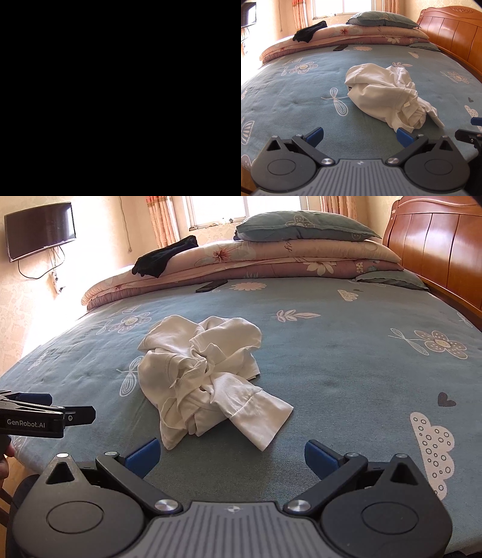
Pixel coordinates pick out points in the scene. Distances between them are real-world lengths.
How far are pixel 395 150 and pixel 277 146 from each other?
0.218 metres

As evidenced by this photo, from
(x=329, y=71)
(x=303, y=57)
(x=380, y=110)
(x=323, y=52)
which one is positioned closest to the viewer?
(x=380, y=110)

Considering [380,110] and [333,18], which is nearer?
[380,110]

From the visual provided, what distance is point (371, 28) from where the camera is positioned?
34.73 inches

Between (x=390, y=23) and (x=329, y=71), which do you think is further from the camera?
(x=390, y=23)

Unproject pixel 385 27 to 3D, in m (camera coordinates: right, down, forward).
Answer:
(0.241, -0.716, 0.889)

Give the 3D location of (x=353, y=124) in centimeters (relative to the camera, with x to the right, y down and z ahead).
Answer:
(-1.7, 5.5, 27.5)

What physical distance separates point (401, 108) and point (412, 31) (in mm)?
1091

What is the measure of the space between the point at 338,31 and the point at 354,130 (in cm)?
95.0

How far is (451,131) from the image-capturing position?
0.232 meters

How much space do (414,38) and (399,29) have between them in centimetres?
19.6

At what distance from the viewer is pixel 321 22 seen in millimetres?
953

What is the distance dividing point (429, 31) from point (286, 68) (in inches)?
65.26

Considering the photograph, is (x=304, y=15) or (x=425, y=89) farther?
(x=304, y=15)

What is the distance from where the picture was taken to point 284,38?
88.7 centimetres

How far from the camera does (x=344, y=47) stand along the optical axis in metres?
0.859

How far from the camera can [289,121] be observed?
10.92 inches

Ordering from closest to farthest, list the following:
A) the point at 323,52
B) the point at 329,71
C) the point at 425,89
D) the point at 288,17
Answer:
the point at 425,89 → the point at 329,71 → the point at 323,52 → the point at 288,17

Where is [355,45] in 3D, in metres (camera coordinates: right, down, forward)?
(-0.046, -0.491, 0.904)

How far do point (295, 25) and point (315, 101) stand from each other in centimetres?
263.5

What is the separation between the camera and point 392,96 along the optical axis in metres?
0.246

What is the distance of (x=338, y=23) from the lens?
6.723ft

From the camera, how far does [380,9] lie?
1847 mm
